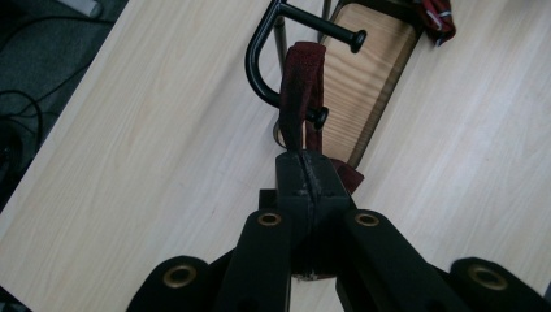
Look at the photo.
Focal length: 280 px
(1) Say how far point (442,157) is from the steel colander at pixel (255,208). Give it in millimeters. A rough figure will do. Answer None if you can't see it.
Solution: None
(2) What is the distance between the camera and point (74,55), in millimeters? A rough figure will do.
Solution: About 1106 mm
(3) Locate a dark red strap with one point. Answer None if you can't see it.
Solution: (299,91)
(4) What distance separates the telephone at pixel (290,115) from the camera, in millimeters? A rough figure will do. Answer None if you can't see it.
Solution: None
